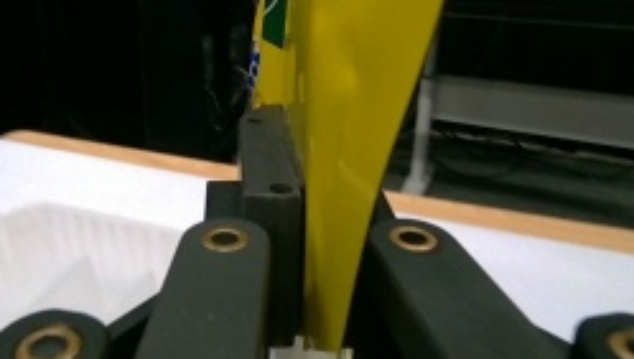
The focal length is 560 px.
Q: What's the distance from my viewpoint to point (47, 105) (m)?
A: 1.590m
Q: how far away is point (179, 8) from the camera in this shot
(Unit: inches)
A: 66.2in
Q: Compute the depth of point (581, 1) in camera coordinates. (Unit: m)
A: 1.052m
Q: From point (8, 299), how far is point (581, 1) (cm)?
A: 105.4cm
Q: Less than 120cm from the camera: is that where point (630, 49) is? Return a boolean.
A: false
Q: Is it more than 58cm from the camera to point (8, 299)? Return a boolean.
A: false
